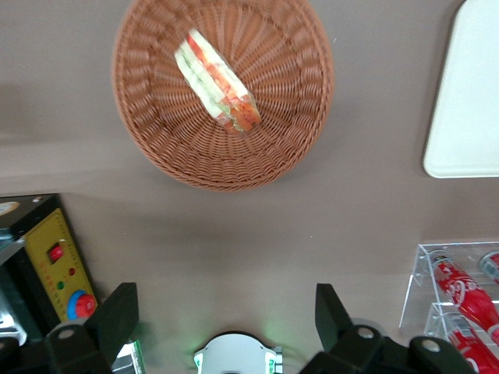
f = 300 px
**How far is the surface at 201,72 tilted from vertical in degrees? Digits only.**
40

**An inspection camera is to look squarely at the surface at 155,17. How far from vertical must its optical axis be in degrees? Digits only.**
51

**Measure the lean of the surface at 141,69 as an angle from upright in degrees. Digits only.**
32

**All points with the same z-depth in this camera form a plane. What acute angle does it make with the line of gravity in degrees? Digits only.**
66

